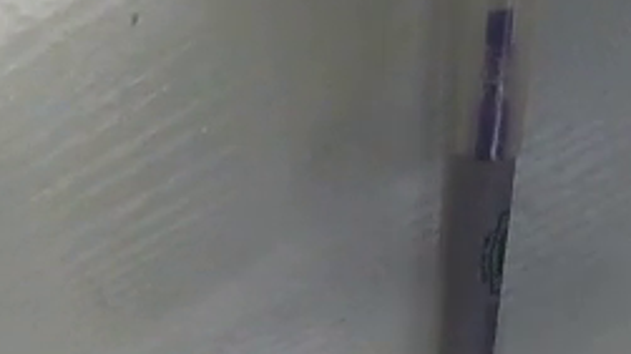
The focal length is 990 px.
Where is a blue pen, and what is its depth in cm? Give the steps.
Location: (483, 149)
Opposite edges: (443, 212), (508, 215)
Apparent size = √((508 − 443)² + (215 − 212)²) = 65 px
Physical size ≈ 1.2 cm
Distance from the camera = focal length × physical size / apparent size = 990 × 1.2 / 65 = 18.3 cm
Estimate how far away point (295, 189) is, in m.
0.188
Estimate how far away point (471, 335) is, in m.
0.202
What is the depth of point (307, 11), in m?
0.172
